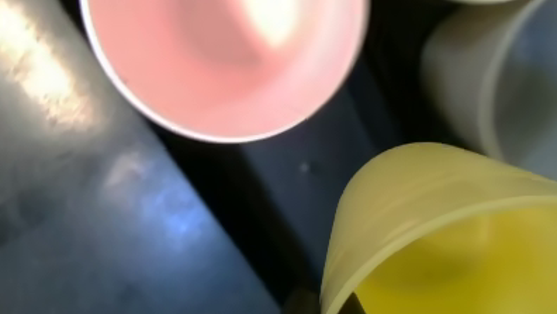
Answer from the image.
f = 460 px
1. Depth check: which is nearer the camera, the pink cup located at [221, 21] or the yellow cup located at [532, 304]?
The yellow cup is nearer.
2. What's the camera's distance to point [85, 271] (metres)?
It's roughly 0.230 m from the lens.
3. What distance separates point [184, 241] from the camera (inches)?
I'd estimate 9.1 in.
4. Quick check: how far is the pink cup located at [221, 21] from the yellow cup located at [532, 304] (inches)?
6.1 in
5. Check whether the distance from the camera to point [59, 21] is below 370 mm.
Yes
